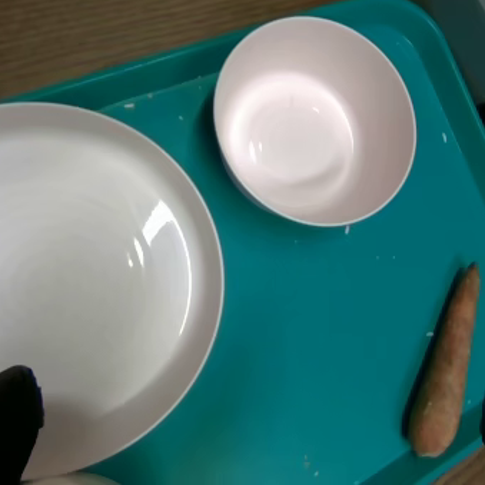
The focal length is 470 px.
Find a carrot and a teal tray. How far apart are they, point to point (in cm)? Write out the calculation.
Carrot: at (431, 421), depth ≈ 28.1 cm
Teal tray: at (285, 418), depth ≈ 28.0 cm
Gap in the image plane ≈ 8.9 cm
Depth gap = 28.1 - 28.0 = 0.1 cm
Total distance = √(gap in the image plane² + depth gap²) = √(8.9² + 0.1²) = 8.9 cm
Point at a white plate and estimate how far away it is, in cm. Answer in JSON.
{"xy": [22, 249], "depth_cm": 24.6}
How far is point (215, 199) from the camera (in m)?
0.28
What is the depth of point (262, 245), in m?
0.29
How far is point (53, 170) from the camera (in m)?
0.25
